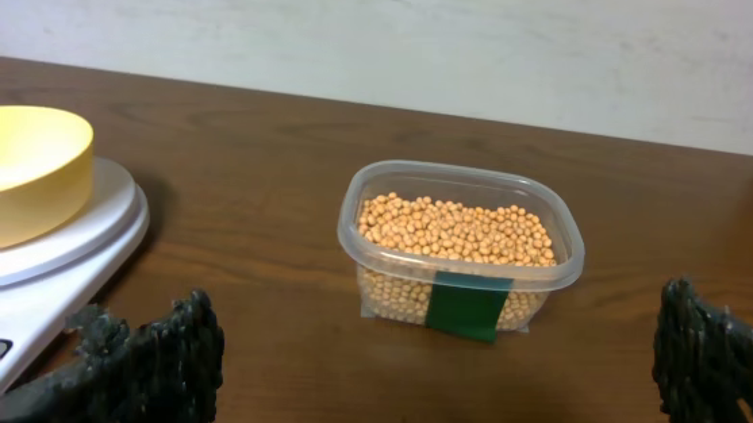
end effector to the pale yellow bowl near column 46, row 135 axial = 8.5 in
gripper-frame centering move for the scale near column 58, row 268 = left: 8.9 in; down: 3.4 in
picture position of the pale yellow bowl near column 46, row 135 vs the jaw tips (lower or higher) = higher
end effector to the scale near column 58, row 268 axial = 5.7 in
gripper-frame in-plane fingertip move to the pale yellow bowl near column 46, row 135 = left: 10.6 in; down: 1.1 in
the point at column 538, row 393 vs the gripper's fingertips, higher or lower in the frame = lower
